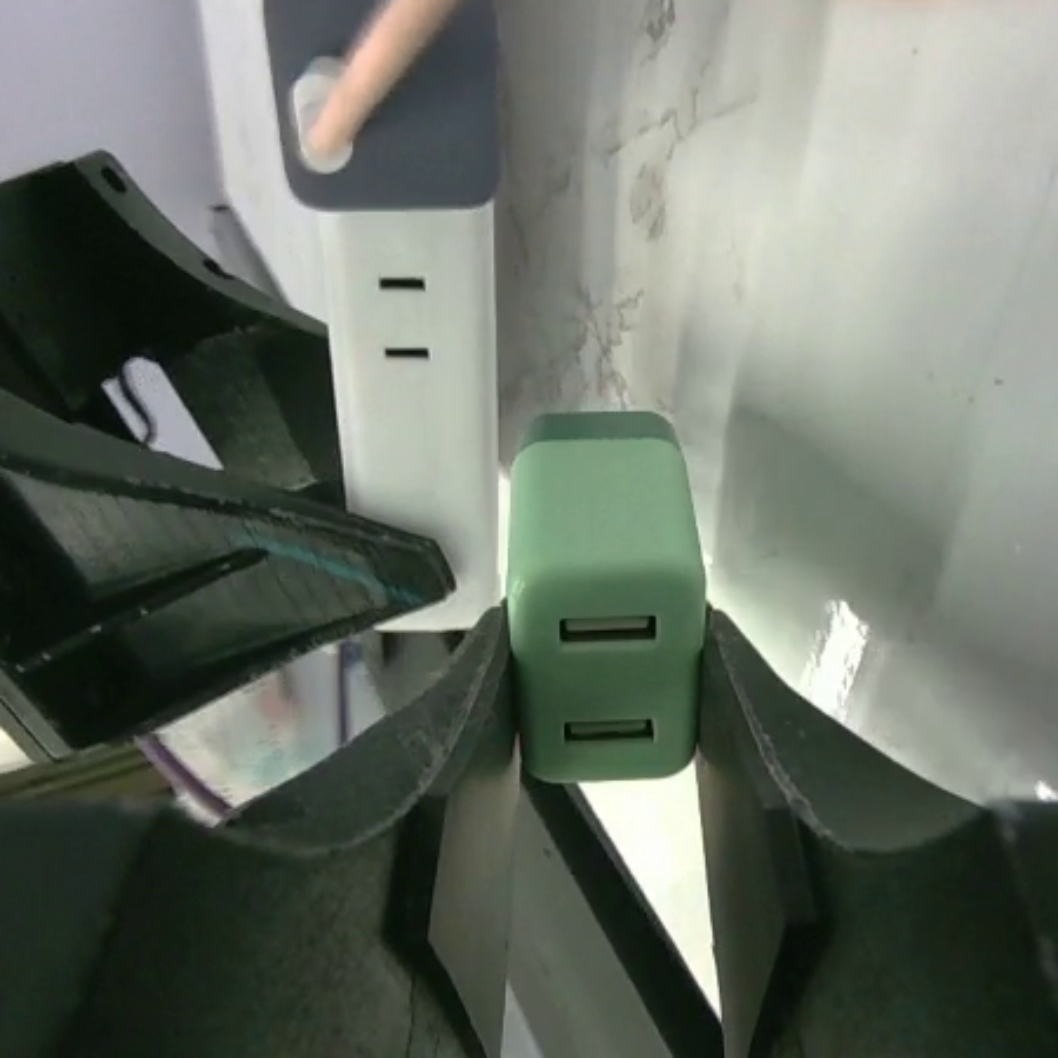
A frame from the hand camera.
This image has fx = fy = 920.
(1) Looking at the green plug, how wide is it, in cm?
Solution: 2.5 cm.
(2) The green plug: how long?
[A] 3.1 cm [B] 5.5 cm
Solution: B
